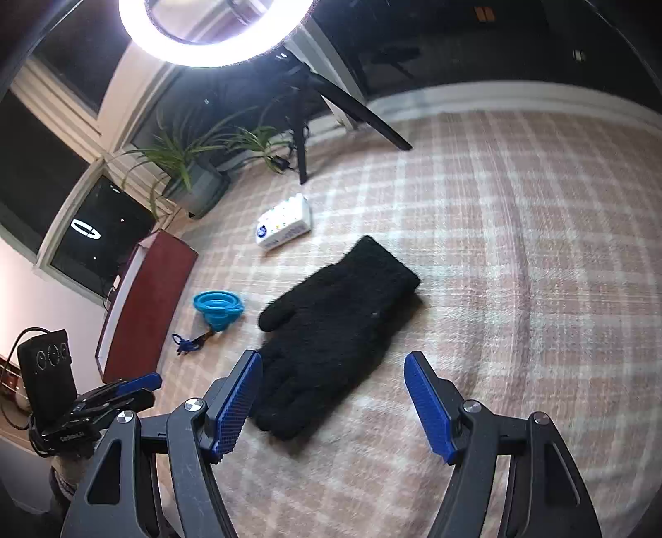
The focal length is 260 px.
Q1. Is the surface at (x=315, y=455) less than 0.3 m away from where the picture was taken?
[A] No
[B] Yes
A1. B

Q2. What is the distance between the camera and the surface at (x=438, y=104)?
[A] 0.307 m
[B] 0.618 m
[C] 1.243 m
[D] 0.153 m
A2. A

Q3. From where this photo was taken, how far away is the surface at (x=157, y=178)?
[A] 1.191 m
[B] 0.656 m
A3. B

